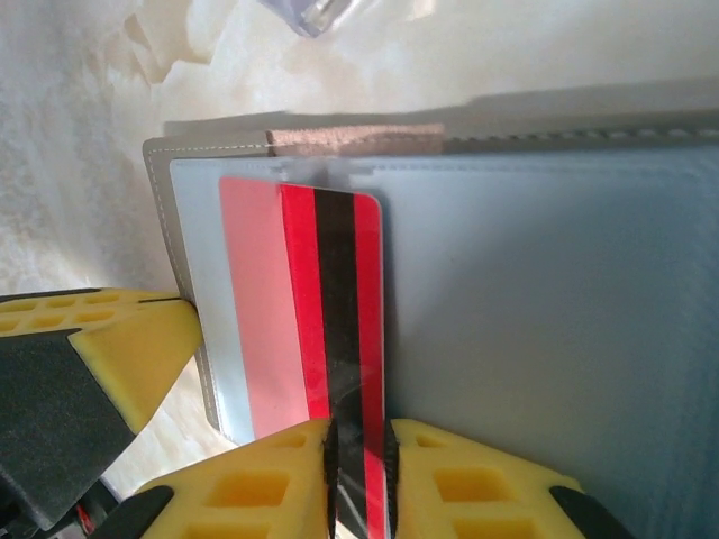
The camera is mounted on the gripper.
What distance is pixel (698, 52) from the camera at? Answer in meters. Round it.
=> 0.05 m.
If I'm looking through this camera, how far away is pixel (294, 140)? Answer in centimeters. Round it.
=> I'd say 10 cm.
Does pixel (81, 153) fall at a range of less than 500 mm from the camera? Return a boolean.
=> true
